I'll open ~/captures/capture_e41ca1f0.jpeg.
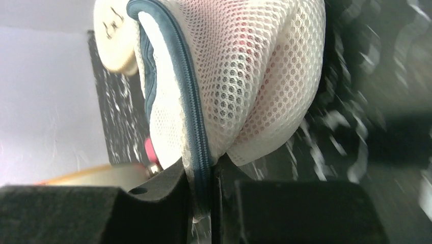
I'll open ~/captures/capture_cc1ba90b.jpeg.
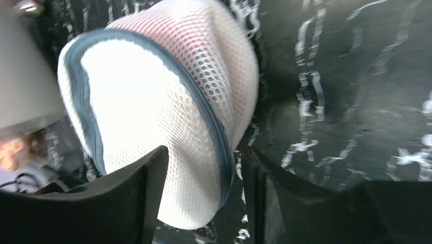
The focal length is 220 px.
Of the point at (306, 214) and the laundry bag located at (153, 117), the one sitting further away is the laundry bag located at (153, 117).
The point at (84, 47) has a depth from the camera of 144 mm.
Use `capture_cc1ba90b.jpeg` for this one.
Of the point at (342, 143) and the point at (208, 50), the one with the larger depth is the point at (342, 143).
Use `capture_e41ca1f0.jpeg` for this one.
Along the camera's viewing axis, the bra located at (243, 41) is 114 mm out.
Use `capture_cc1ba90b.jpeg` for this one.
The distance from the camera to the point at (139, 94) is 145 mm.
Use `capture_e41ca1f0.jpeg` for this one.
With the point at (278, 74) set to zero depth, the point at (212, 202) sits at -25 mm.
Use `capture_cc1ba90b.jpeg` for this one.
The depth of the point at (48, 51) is 357 mm.
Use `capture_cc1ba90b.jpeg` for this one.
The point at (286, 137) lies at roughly 215 mm from the camera.
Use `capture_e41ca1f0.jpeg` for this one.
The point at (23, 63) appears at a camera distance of 610 mm.
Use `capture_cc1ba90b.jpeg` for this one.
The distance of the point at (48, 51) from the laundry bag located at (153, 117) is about 331 mm.
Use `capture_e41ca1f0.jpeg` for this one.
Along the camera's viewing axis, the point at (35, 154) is 620 mm out.
